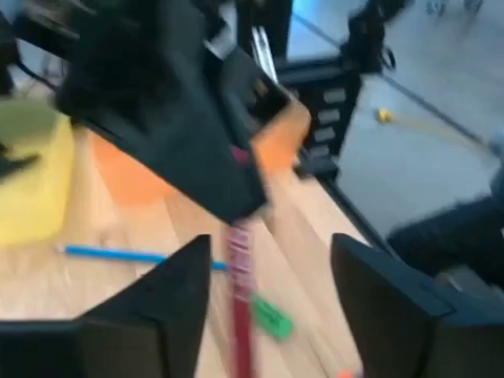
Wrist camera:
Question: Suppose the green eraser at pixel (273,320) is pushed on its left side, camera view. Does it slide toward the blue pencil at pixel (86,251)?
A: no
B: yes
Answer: A

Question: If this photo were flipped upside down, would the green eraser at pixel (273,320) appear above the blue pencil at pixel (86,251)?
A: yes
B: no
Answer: A

